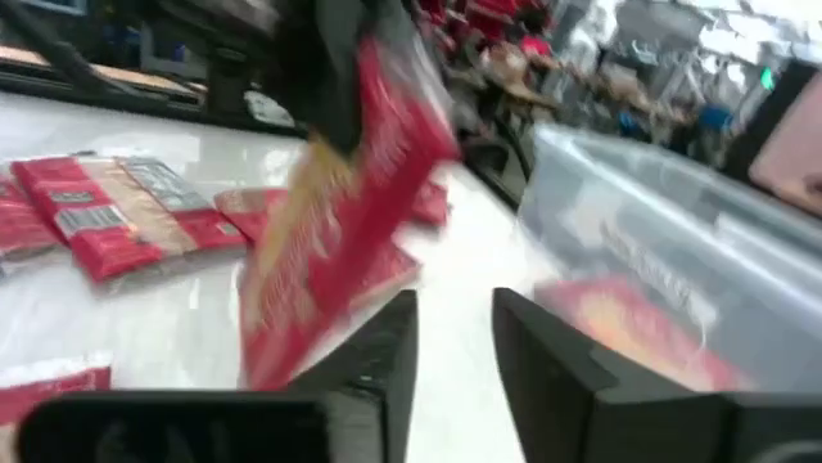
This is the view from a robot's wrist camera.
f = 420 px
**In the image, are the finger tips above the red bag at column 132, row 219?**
no

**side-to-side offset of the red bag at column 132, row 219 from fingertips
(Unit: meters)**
0.21 m to the left

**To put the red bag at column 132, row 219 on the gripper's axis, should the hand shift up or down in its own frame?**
down

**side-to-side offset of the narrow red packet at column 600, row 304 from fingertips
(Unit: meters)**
0.11 m to the right

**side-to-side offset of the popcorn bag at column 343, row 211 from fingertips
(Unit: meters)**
0.04 m to the left

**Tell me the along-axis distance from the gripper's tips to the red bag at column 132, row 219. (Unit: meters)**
0.18 m

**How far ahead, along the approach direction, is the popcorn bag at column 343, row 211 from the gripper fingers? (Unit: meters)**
0.05 m

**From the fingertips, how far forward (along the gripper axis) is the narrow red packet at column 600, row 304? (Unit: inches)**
6 in

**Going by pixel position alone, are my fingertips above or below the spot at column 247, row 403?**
above

